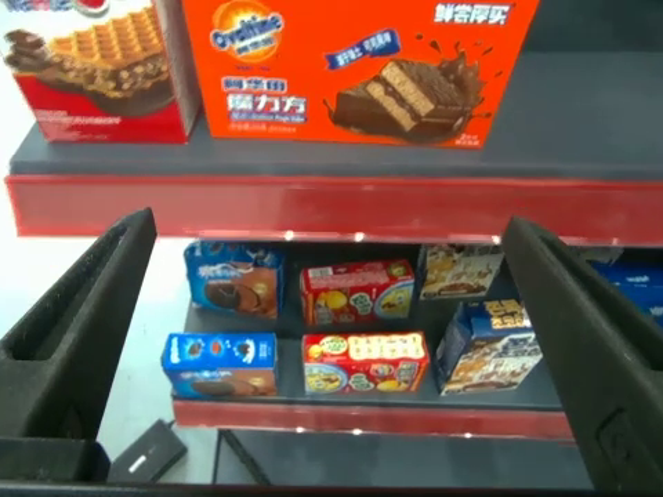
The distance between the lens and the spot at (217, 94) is 9.5 inches.
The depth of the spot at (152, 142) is 10.4 inches.
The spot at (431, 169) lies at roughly 9.6 inches from the camera.
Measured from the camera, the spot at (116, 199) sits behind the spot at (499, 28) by 1.7 inches.
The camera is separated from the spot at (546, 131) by 10.4 inches.
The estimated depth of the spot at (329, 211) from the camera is 9.6 inches.
